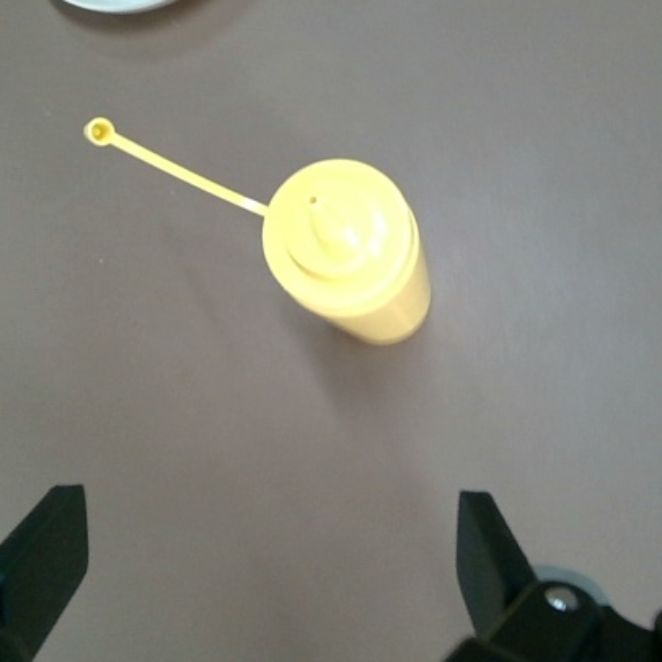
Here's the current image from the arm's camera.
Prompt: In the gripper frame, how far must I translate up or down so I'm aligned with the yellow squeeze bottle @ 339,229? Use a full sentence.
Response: In the wrist camera image, the vertical offset of the yellow squeeze bottle @ 339,229 from the gripper's pointing line is 2.6in up.

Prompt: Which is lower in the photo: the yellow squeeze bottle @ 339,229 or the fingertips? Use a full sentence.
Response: In the photo, the fingertips appear lower than the yellow squeeze bottle @ 339,229.

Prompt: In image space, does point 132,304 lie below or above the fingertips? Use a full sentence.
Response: Point 132,304 appears above the fingertips in the picture.

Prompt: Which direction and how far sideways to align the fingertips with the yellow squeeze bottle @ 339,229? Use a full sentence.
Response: The lateral move that lines the hand up with the yellow squeeze bottle @ 339,229 is 0.8in to the right.

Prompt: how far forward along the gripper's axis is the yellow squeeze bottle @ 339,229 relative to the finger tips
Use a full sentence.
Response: The along-axis distance from the fingertips to the yellow squeeze bottle @ 339,229 works out to 3.3in.

